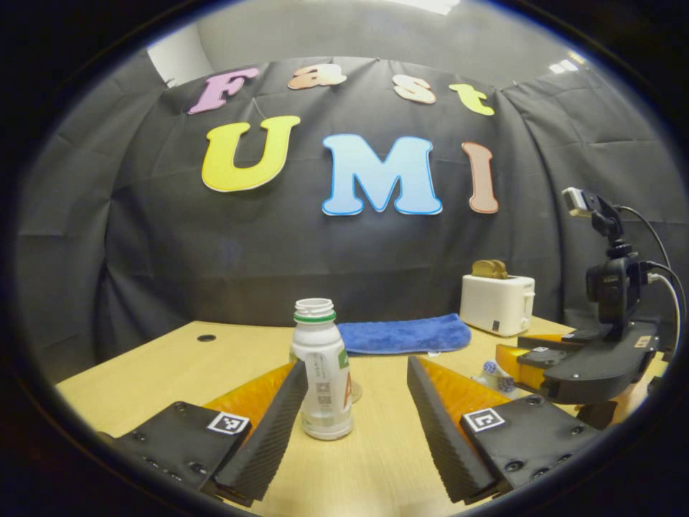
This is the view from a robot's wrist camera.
Q1. How far are the surface at x=374, y=331 and the capless white plastic bottle at pixel x=321, y=373 from each other?
A1. Looks like 373 millimeters.

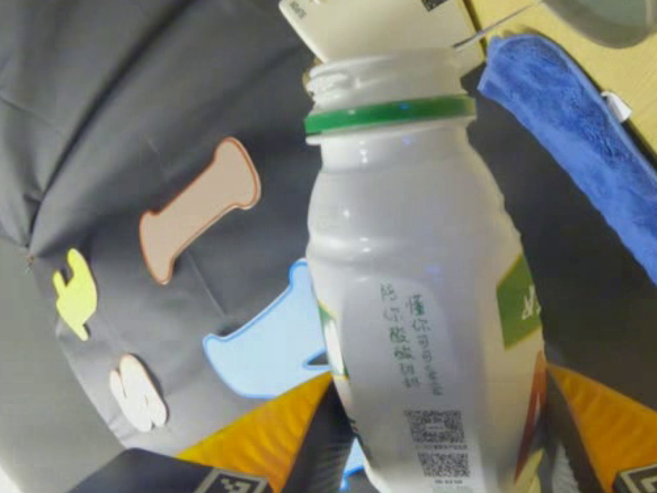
Q2. How far are the surface at x=656, y=146 and the surface at x=561, y=62 from each other?
A2. Looks like 113 millimeters.

